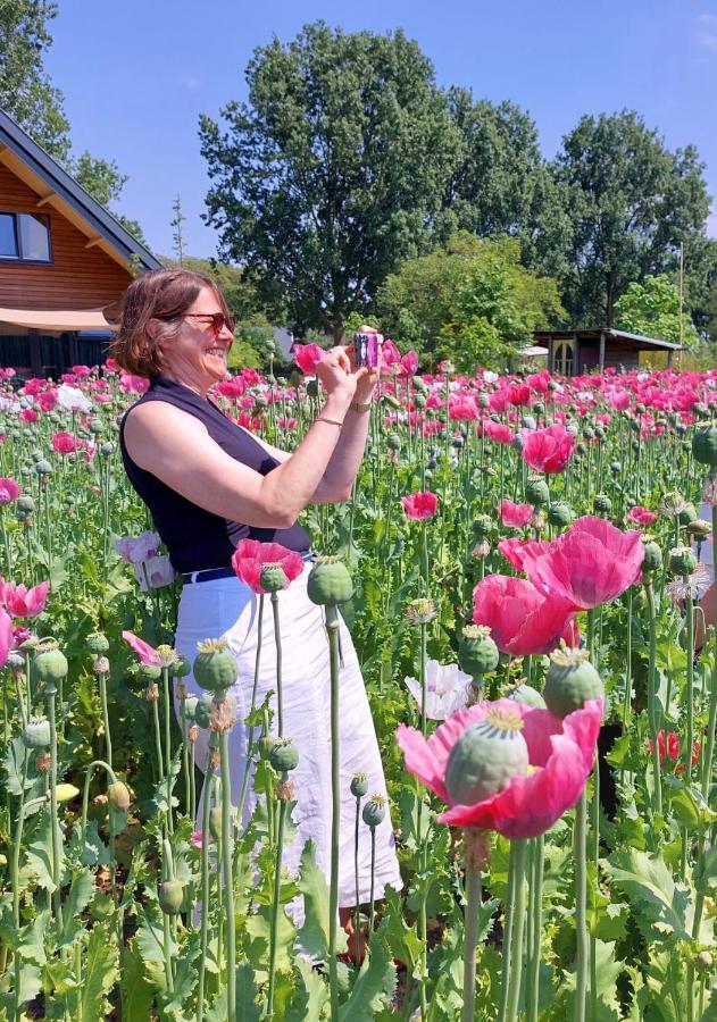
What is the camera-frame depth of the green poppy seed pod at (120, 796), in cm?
128.8
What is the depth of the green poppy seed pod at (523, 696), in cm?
71.0
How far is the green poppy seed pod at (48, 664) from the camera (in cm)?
117.3
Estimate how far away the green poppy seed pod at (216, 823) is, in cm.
130.2
